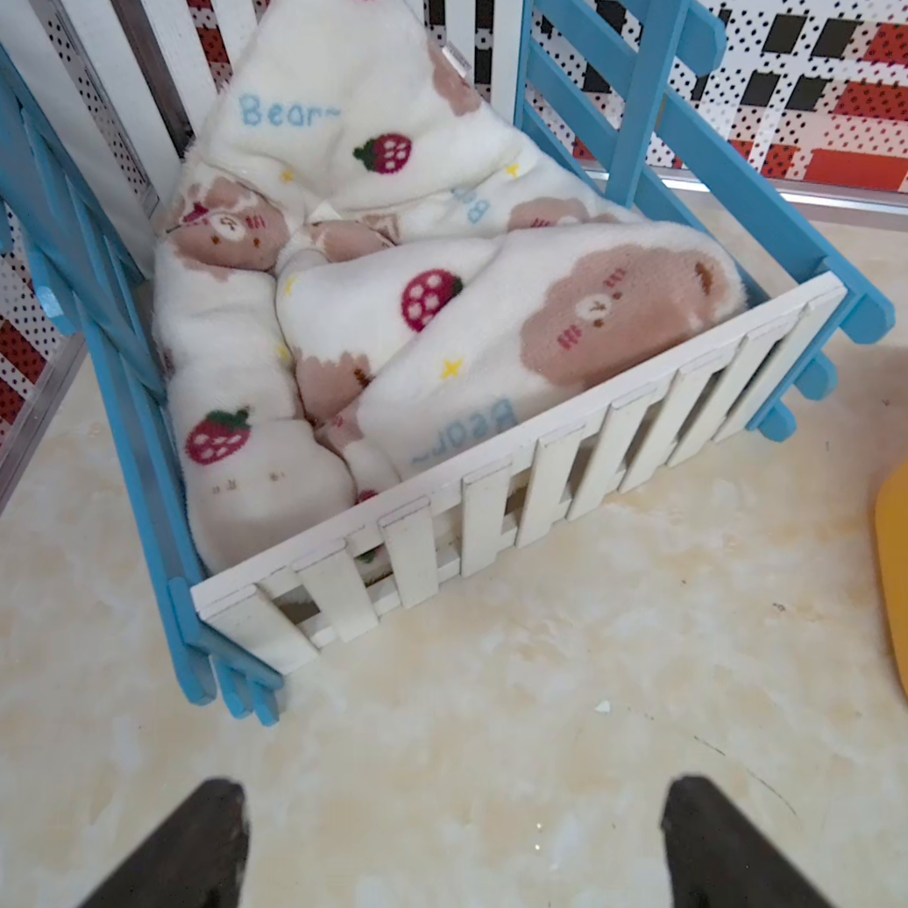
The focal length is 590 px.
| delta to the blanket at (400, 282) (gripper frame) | 0.022 m to the left / 0.039 m up / 0.228 m forward |
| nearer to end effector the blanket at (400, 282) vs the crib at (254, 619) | crib |
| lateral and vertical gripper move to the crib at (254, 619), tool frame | 0.068 m to the left / 0.047 m down |
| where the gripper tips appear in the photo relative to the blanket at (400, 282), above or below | below |
